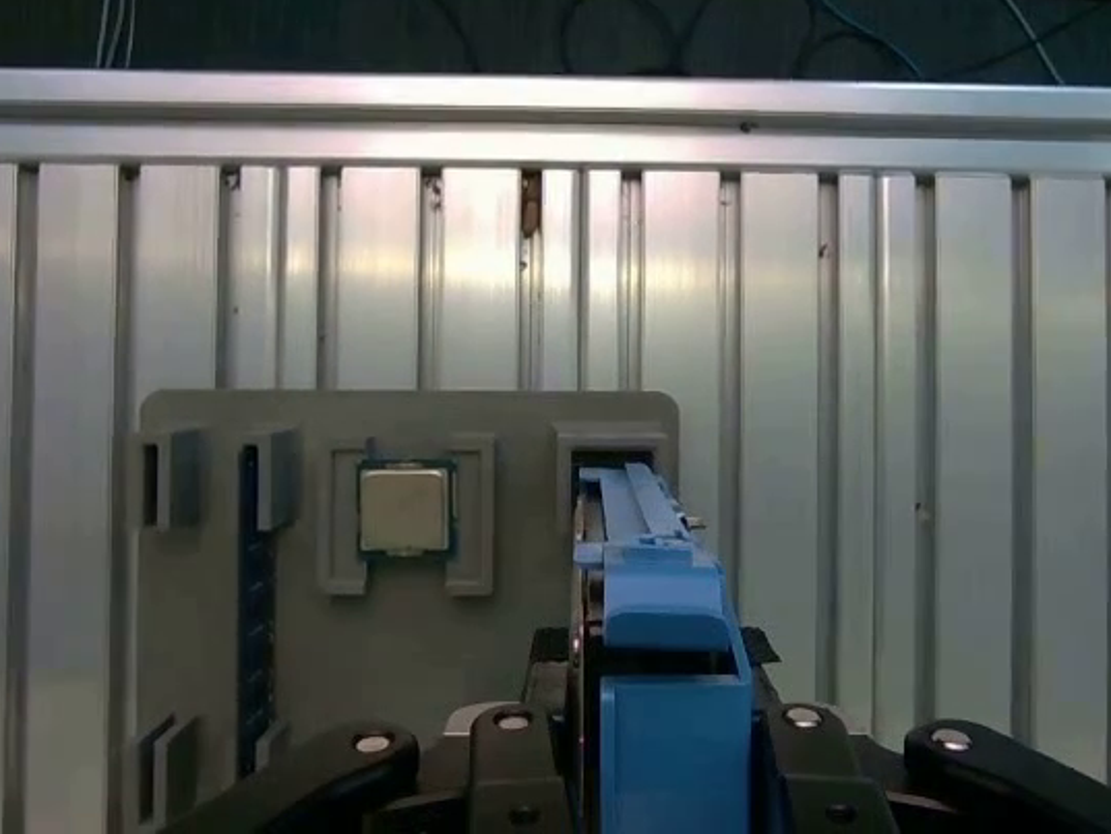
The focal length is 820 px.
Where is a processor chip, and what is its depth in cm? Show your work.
Position in the image: (404, 508)
Opposite edges: (405, 464), (405, 555)
Size in pixels = 555 - 464 = 91 px
Real size: about 3.4 cm
Distance = focal length * real size / size in pixels = 820 * 3.4 / 91 = 30.6 cm
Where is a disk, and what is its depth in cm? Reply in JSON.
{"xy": [656, 669], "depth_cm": 12.2}
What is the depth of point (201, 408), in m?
0.314
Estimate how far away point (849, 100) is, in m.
0.331
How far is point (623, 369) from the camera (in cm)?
32.7
